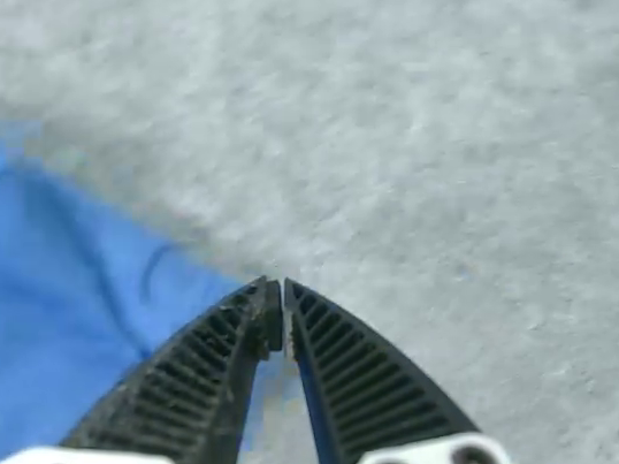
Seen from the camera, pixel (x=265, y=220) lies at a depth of 17 cm.
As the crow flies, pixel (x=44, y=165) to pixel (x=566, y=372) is 20 cm.
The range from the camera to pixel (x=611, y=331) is 20 cm.
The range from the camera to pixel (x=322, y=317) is 12 cm.
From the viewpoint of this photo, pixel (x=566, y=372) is 20 cm away.
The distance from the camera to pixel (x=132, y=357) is 17 cm.
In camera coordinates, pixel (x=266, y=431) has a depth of 19 cm.
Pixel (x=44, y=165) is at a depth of 16 cm.
